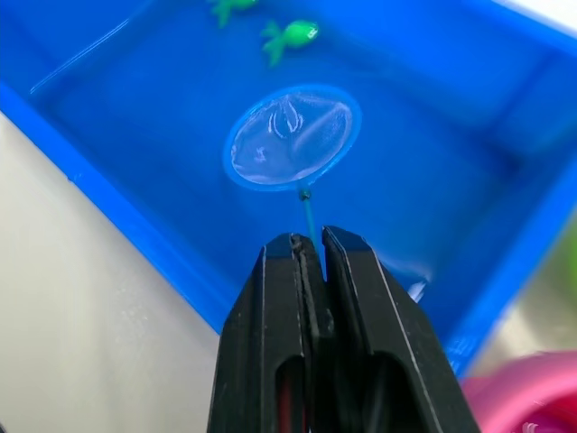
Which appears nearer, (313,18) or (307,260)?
(307,260)

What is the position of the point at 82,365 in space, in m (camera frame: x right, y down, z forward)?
(-0.114, 0.083, 0.195)

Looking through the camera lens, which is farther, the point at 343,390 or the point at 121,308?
the point at 121,308

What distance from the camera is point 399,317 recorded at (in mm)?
61

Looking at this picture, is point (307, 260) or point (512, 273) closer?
point (307, 260)

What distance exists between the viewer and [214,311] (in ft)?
0.399

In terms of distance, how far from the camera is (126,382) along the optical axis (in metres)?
0.190

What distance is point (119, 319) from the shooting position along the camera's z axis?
0.661 feet

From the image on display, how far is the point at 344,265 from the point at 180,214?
0.151 meters

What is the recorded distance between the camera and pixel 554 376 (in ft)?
0.364

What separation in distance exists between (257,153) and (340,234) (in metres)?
0.120

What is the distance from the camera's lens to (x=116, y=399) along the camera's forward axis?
0.187 m

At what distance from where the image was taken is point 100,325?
0.661ft

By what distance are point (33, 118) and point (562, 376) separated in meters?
0.232

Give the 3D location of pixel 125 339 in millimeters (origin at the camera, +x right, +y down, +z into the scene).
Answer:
(-92, 69, 197)

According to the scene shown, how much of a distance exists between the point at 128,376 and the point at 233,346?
16.6 cm

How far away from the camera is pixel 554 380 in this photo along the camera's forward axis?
110 millimetres
